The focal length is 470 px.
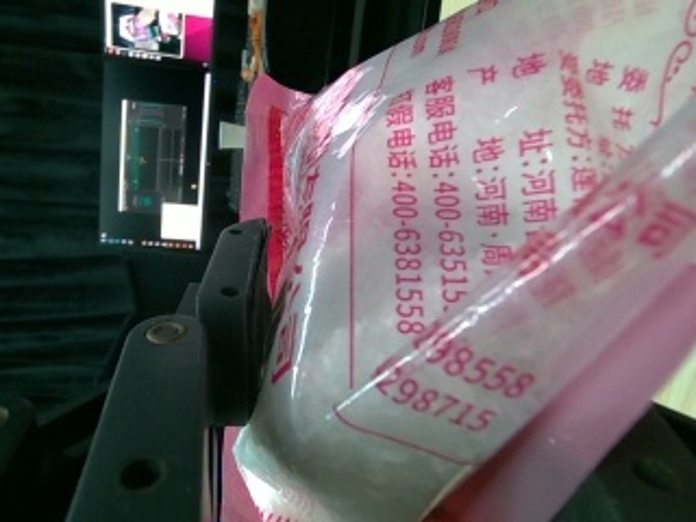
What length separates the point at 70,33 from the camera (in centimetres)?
172.7

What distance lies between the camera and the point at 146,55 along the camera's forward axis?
1.609 meters

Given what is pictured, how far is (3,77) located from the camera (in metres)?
1.718

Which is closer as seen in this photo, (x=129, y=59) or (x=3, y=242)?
(x=129, y=59)

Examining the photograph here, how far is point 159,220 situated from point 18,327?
905mm

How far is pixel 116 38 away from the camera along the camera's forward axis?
158.5 cm

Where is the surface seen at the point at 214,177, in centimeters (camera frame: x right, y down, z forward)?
(-48.2, -30.1, 165.9)

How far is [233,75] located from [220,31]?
154mm

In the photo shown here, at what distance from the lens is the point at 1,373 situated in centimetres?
192.7

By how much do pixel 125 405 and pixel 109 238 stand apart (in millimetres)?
1776

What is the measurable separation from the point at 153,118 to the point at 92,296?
33.53 inches

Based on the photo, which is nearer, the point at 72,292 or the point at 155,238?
the point at 155,238

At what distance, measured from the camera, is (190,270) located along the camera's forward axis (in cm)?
183.4

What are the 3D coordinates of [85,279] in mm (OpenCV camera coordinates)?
(-1123, 80, 1919)

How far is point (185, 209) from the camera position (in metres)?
1.655

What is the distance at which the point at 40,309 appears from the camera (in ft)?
6.273

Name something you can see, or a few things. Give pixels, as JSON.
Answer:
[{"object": "bag", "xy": [494, 251]}]
